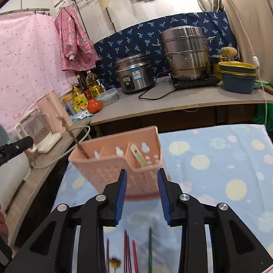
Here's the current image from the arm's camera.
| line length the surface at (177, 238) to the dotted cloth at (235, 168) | 8.4 in. |
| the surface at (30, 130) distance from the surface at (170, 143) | 25.4 in. |
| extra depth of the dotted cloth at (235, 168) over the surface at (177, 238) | 2.6 in. |
